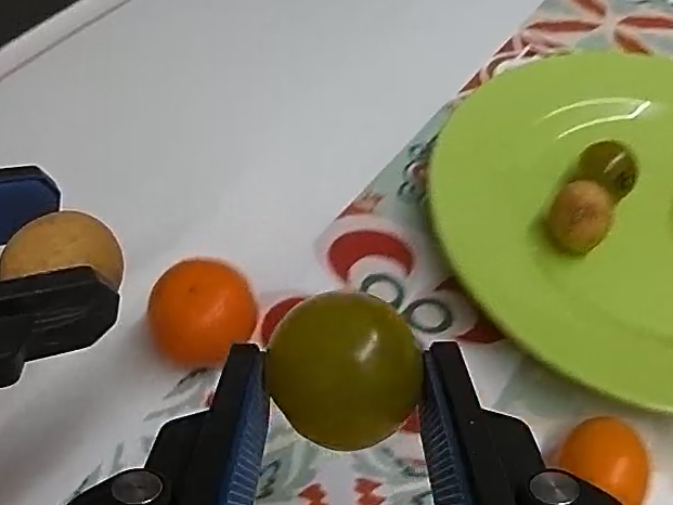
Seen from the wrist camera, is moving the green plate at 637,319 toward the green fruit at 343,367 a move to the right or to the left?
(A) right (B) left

B

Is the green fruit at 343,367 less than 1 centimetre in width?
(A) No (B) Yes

A

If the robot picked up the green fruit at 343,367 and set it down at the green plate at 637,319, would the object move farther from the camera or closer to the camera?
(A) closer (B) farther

B

